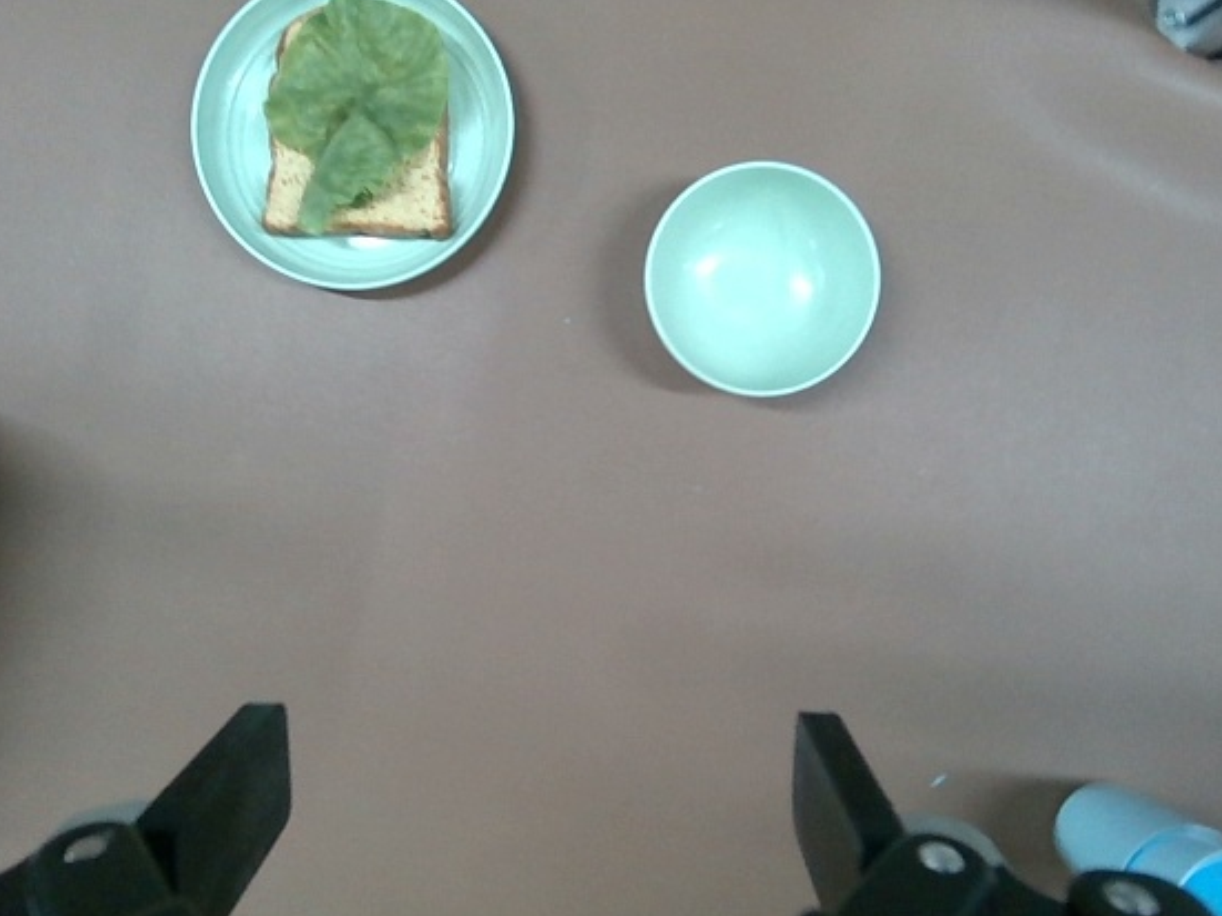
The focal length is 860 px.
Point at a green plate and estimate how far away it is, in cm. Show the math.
Location: (231, 85)
Opposite edges: (191, 127), (513, 127)
Apparent span = 513 - 191 = 322 px
Real span ≈ 19.8 cm
Distance = focal length × real span / apparent span = 860 × 19.8 / 322 = 52.9 cm
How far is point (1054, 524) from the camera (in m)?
0.547
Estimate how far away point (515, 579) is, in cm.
55.3
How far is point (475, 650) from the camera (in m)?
0.554
